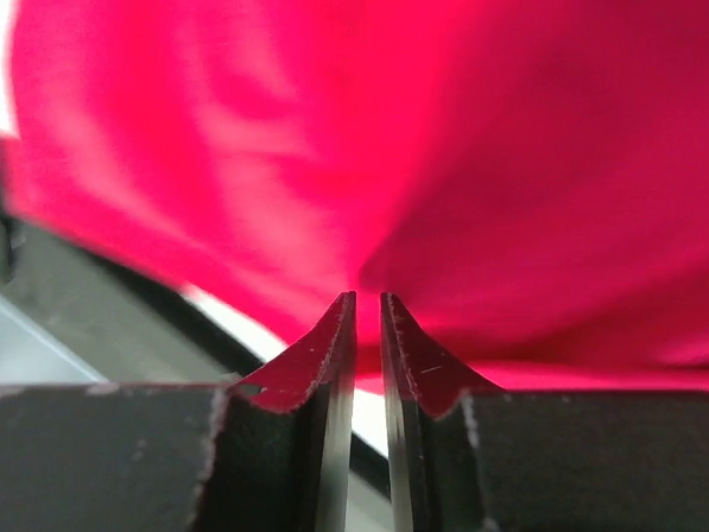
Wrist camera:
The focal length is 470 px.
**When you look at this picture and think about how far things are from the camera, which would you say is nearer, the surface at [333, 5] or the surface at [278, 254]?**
The surface at [333, 5] is the nearer one.

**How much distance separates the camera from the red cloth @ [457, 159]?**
That's 12.9 centimetres.

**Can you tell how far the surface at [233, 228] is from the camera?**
Maybe 17.8 centimetres.

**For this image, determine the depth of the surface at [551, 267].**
I'd estimate 13.6 centimetres.

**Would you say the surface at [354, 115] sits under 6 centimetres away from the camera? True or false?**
False.

